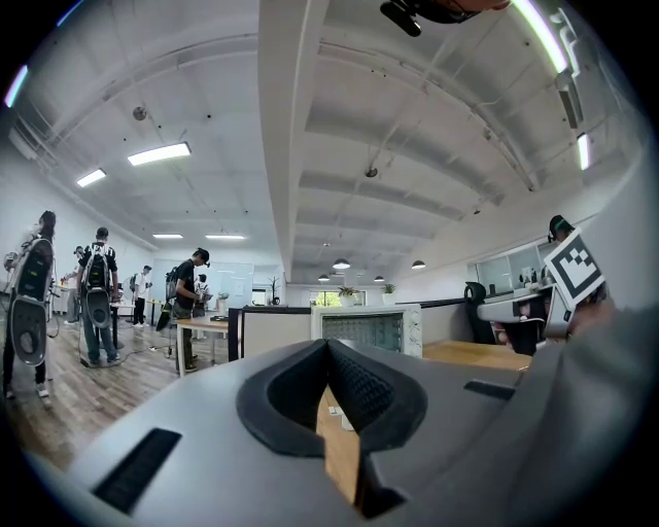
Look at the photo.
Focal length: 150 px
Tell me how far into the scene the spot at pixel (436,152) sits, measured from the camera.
approx. 7.3 ft
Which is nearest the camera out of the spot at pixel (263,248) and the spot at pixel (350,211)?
the spot at pixel (350,211)
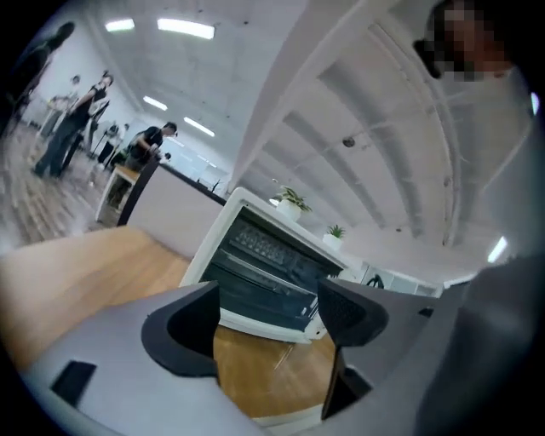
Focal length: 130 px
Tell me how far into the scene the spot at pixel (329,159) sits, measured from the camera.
approx. 10.3 ft
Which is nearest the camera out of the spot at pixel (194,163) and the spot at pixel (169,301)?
the spot at pixel (169,301)
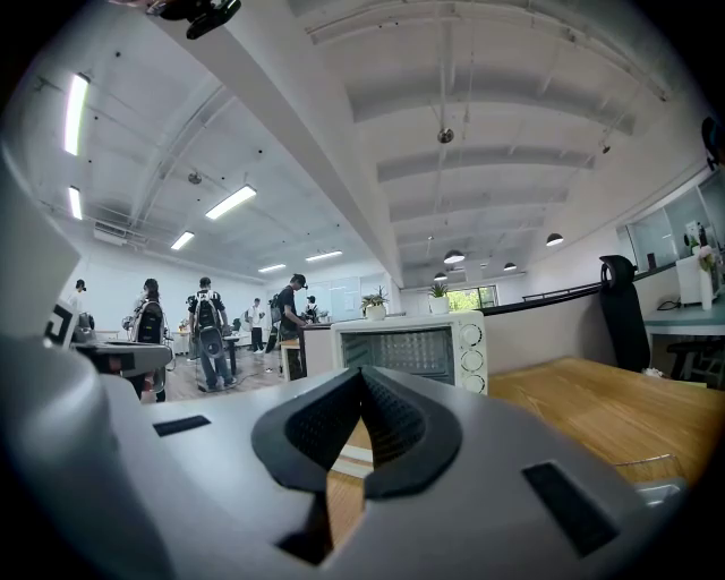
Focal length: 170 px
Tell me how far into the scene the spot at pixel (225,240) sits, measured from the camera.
approx. 14.0 ft
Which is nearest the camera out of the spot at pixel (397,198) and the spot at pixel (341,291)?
the spot at pixel (397,198)
